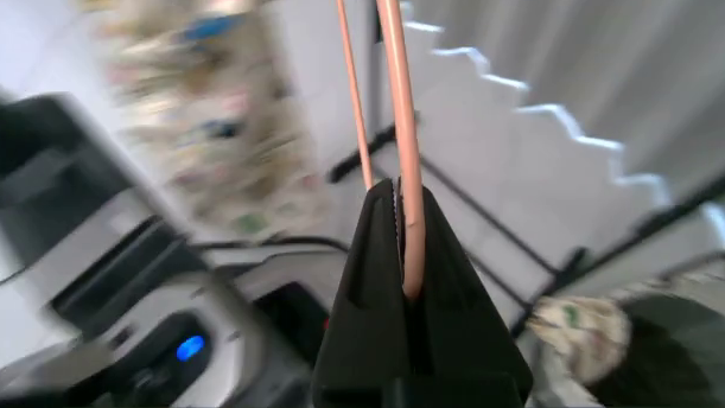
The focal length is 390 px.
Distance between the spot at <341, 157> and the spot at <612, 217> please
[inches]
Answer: about 36.2 inches
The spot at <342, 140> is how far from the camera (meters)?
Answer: about 1.366 meters
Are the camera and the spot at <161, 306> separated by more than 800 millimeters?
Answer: no
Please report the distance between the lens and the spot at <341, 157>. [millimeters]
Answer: about 1334 millimeters
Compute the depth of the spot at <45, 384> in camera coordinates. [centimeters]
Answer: about 32.0 centimeters
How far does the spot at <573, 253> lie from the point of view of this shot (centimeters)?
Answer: about 114.9 centimeters
